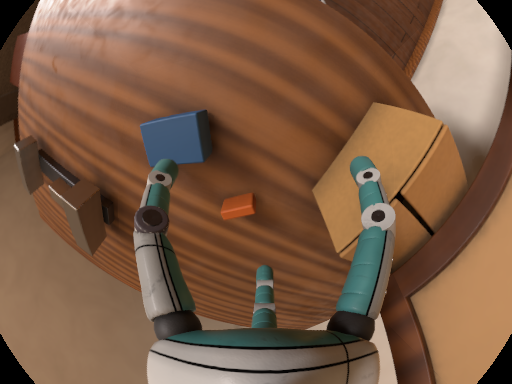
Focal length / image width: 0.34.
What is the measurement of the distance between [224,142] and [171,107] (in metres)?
0.07

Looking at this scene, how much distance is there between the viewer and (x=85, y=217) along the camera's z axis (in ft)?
0.51

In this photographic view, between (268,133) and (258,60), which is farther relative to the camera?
(268,133)

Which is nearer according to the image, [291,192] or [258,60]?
[258,60]

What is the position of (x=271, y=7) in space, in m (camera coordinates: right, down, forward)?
(0.014, -0.164, 0.094)

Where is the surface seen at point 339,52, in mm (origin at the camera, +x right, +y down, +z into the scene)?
(77, -128, 113)

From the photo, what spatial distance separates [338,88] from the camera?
5.21 inches

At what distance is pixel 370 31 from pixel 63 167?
1440 mm

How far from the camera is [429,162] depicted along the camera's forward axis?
2.72 inches

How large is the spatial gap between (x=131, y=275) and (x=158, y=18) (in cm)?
51.6

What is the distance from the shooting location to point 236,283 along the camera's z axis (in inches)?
11.97

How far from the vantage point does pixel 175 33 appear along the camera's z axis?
106mm

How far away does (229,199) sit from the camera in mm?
196

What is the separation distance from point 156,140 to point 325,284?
0.37 meters

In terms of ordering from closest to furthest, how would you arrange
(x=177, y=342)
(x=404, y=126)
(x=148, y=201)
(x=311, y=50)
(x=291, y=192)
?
(x=177, y=342)
(x=148, y=201)
(x=404, y=126)
(x=311, y=50)
(x=291, y=192)

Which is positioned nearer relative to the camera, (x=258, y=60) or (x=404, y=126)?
(x=404, y=126)

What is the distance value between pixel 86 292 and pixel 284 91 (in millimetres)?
1905

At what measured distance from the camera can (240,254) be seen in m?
0.25

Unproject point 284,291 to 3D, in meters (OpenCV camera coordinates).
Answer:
(0.058, 0.203, 0.317)

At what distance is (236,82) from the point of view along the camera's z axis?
13.6 centimetres

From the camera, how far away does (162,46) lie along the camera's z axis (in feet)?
0.37

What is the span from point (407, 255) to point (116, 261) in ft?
1.77

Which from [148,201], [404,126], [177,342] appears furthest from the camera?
[404,126]
